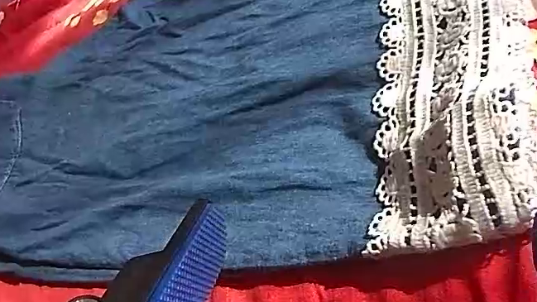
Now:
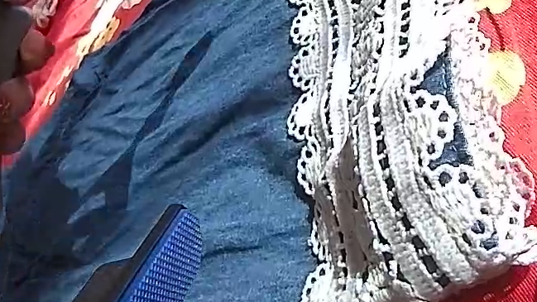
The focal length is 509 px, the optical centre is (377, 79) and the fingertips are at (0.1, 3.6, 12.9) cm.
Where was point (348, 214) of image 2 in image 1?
[423, 173]
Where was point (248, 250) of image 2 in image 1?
[318, 190]
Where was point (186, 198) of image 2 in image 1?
[261, 140]
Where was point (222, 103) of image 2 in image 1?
[309, 74]
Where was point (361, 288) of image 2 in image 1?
[433, 222]
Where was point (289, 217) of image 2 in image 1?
[360, 171]
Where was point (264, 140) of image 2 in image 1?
[348, 110]
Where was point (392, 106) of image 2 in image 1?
[483, 106]
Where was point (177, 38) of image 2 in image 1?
[255, 7]
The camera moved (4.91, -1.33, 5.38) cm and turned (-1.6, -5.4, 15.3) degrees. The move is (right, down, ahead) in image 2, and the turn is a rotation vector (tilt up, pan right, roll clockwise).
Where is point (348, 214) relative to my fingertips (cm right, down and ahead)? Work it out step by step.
In image 1: (423, 173)
Lens distortion: small
With the camera's turn undone = (423, 173) rotated by (1.6, 5.4, -15.3) degrees = (493, 138)
Parallax in x = 493 - 348 = 145 px
Pixels from centre = 493 - 377 = 116 px
Depth = (focal length * move right - pixels from centre * move ahead) / parallax = (509 * 4.91 - 116 * 5.38) / 145 = (2499.19 - 624.08) / 145 = 1875.11 / 145 = 12.9 cm
Right of the camera = (x - centre x) * depth / focal length = (348 - 377) * 12.9 / 509 = -0.7 cm
Down from the camera = (y - centre y) * depth / focal length = (214 - 79) * 12.9 / 509 = 3.4 cm
Offset = (right, down, depth) - fingertips = (-0.7, 3.4, 12.9) - (0.1, 3.6, 12.9) = (-0.8, -0.2, 0.0) cm
Between the fingers? yes
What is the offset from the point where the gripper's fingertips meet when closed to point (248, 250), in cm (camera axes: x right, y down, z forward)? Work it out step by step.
In image 1: (318, 190)
Lens distortion: large, but it mostly cancels out here
With the camera's turn undone = (318, 190) rotated by (1.6, 5.4, -15.3) degrees = (395, 180)
Parallax in x = 395 - 248 = 147 px
Pixels from centre = 395 - 377 = 18 px
Depth = (focal length * move right - pixels from centre * move ahead) / parallax = (509 * 4.91 - 18 * 5.38) / 147 = (2499.19 - 96.84) / 147 = 2402.35 / 147 = 16.3 cm
Right of the camera ~ -4.4 cm
Down from the camera ~ 5.8 cm
Offset = (right, down, depth) - fingertips = (-4.4, 5.8, 16.3) - (0.1, 3.6, 12.9) = (-4.5, 2.2, 3.4) cm
Between the fingers? no
